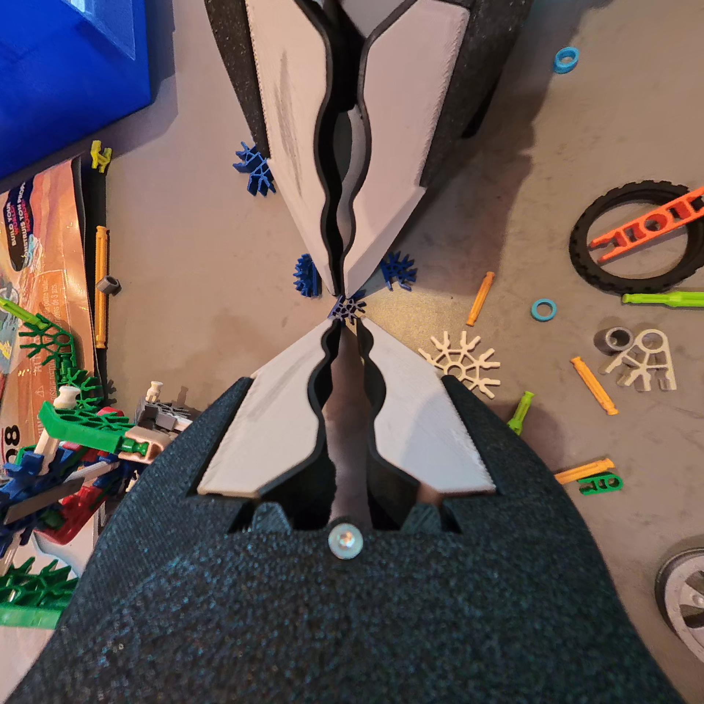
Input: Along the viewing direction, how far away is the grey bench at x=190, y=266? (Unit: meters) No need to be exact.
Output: The range from the camera to the grey bench at x=190, y=266 is 0.19 m.
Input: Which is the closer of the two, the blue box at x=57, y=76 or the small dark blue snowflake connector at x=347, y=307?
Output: Comparing the blue box at x=57, y=76 with the small dark blue snowflake connector at x=347, y=307, the nearer to the camera is the small dark blue snowflake connector.
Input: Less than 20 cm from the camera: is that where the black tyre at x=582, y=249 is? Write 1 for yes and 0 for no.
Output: 1
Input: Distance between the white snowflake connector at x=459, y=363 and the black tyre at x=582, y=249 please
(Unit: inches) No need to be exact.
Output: The vector from the white snowflake connector at x=459, y=363 to the black tyre at x=582, y=249 has a length of 3 in.
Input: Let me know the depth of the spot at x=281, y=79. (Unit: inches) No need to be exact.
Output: Relative to the camera, the spot at x=281, y=79 sits at a depth of 4 in.
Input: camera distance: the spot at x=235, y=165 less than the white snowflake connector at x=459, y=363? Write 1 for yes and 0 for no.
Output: 0
